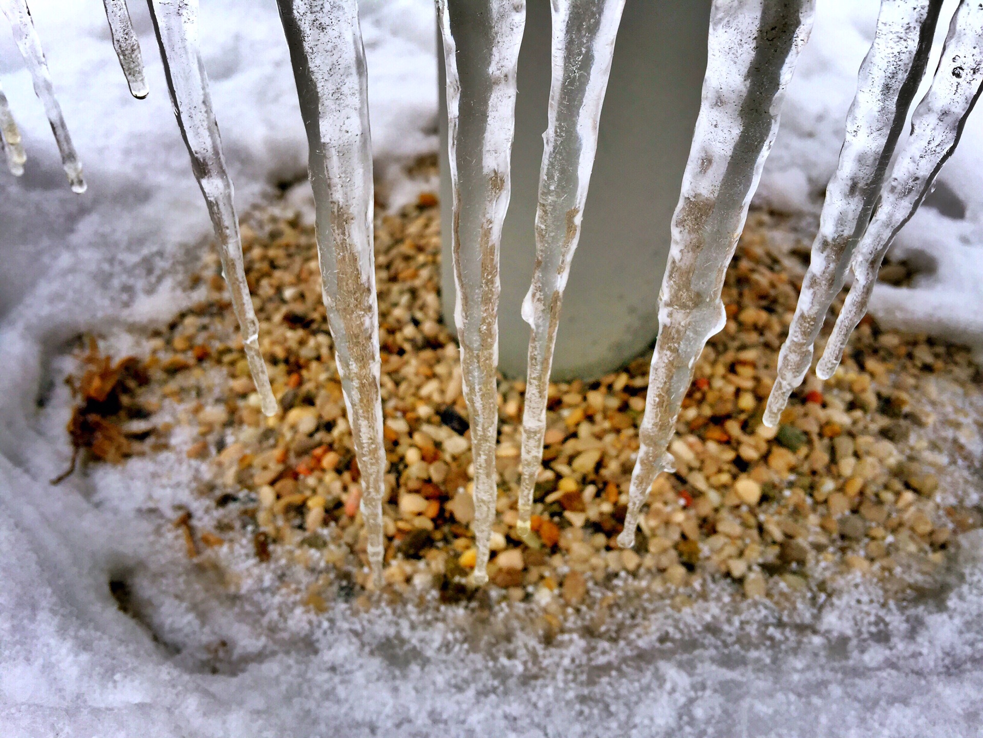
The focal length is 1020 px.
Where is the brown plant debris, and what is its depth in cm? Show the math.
Location: (106, 409)
Endpoints: (98, 458), (112, 360)
Apparent size = sqrt((112 - 98)**2 + (458 - 360)**2) = 99 px
Real size ~ 7.5 cm
Distance from the camera = focal length * real size / apparent size = 1020 * 7.5 / 99 = 77.3 cm
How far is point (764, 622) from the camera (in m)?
0.669
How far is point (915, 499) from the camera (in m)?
0.724
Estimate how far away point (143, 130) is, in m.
0.899
